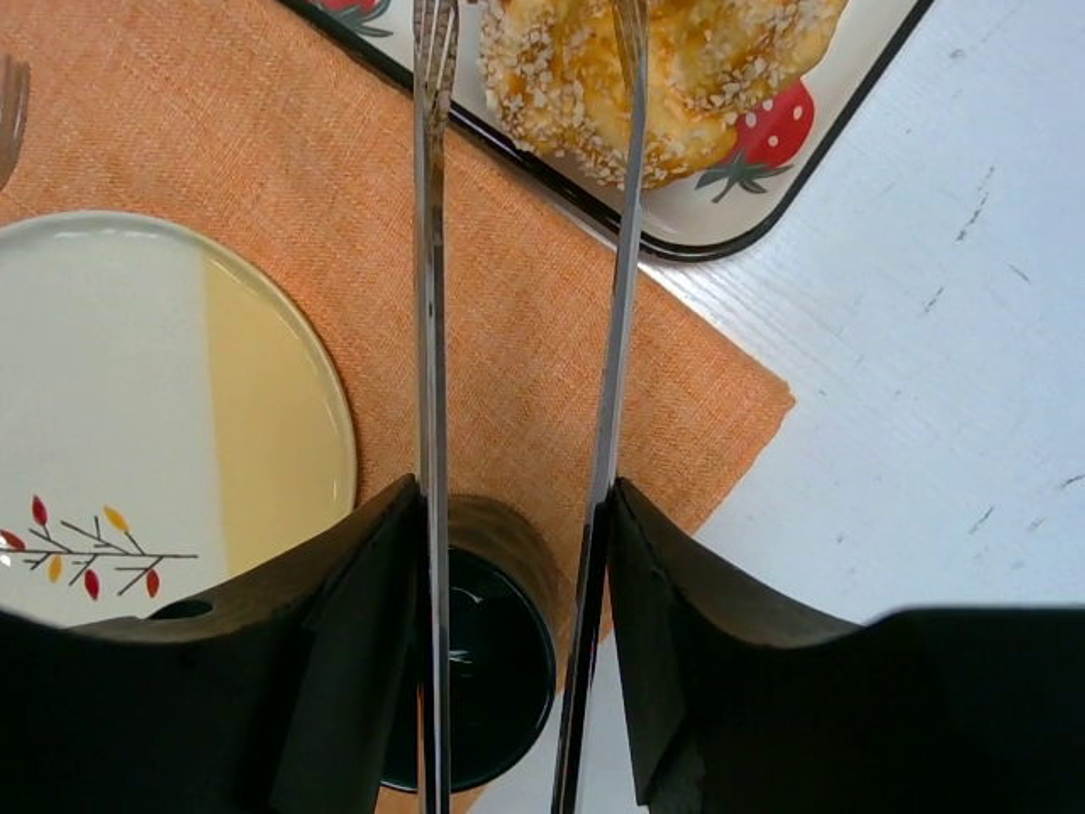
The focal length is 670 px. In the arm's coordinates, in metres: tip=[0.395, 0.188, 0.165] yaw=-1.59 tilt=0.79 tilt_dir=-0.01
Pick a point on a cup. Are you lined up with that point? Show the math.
Cup: at (484, 652)
Where the gripper would land if lowered straight down: (531, 425)
Offset right in the image ≈ -0.013 m
Offset up in the image ≈ -0.069 m
Image right, in the arm's axes = (cos(yaw), sin(yaw)) = (cos(-1.59), sin(-1.59)) = (-0.019, -1.000)
Image up, in the arm's axes = (-sin(yaw), cos(yaw)) = (1.000, -0.019)
Move = offset right * image right + offset up * image up = -0.013 * (-0.019, -1.000) + (-0.069) * (1.000, -0.019) = (-0.069, 0.014) m
Target = tip + move = (0.395, 0.188) + (-0.069, 0.014) = (0.326, 0.202) m
Length of the move = sqrt((-0.069)^2 + 0.014^2) = 0.070 m
Lined up (within 0.02 m)? 0.070 >= 0.02, so no
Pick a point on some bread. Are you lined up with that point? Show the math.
Bread: at (678, 87)
Where the gripper would land if lowered straight down: (531, 425)
Offset right in the image ≈ 0.046 m
Offset up in the image ≈ 0.112 m
Image right, in the arm's axes = (cos(yaw), sin(yaw)) = (cos(-1.59), sin(-1.59)) = (-0.019, -1.000)
Image up, in the arm's axes = (-sin(yaw), cos(yaw)) = (1.000, -0.019)
Move = offset right * image right + offset up * image up = 0.046 * (-0.019, -1.000) + 0.112 * (1.000, -0.019) = (0.111, -0.048) m
Target = tip + move = (0.395, 0.188) + (0.111, -0.048) = (0.506, 0.140) m
Length of the move = sqrt(0.111^2 + (-0.048)^2) = 0.121 m
Lined up (within 0.02 m)? 0.121 >= 0.02, so no
